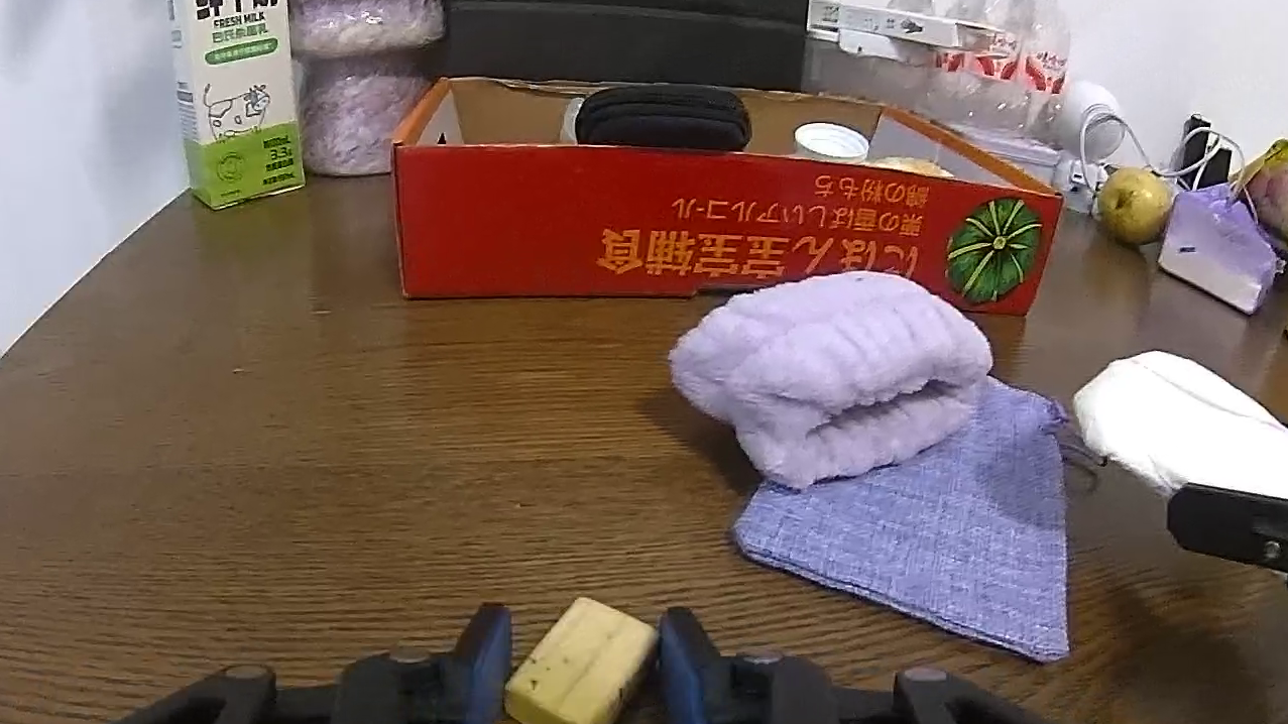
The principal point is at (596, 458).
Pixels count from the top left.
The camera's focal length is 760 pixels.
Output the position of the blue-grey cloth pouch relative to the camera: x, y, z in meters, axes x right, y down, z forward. [0.096, 0.030, 0.198]
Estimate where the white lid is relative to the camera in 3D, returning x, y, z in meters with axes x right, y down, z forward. [0.132, -0.162, 0.371]
